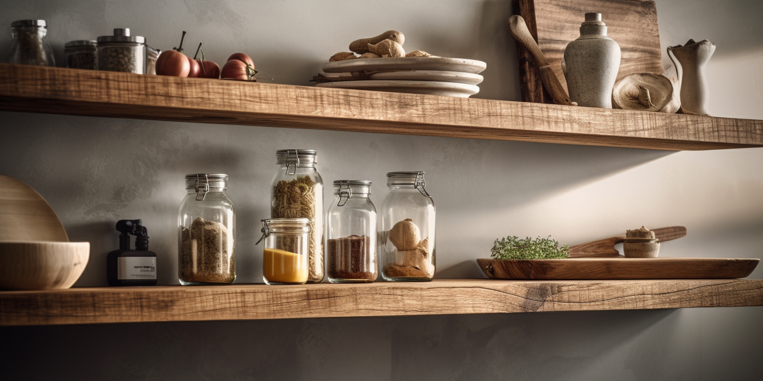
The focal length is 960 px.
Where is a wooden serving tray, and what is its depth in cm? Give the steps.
Location: (616, 269)
Opposite edges: (481, 267), (754, 269)
Apparent size = √((754 − 481)² + (269 − 267)²) = 273 px
Real size ≈ 45.7 cm
Distance from the camera = focal length × real size ÷ apparent size = 960 × 45.7 ÷ 273 = 160.7 cm
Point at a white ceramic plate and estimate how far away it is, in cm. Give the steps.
Location: (408, 88)
Opposite edges: (317, 85), (478, 91)
Apparent size = √((478 − 317)² + (91 − 85)²) = 161 px
Real size ≈ 25.1 cm
Distance from the camera = focal length × real size ÷ apparent size = 960 × 25.1 ÷ 161 = 149.7 cm
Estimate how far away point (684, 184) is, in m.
1.872
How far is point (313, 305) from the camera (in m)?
1.363
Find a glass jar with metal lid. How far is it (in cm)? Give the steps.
Location: (300, 200)
Opposite edges: (288, 149), (319, 282)
Apparent size = √((319 − 288)² + (282 − 149)²) = 137 px
Real size ≈ 21.0 cm
Distance from the camera = focal length × real size ÷ apparent size = 960 × 21.0 ÷ 137 = 147.2 cm
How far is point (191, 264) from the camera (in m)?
1.422
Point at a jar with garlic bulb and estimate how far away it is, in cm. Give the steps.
Location: (407, 229)
Opposite edges: (406, 172), (407, 281)
Apparent size = √((407 − 406)² + (281 − 172)²) = 109 px
Real size ≈ 17.5 cm
Distance from the camera = focal length × real size ÷ apparent size = 960 × 17.5 ÷ 109 = 154.1 cm
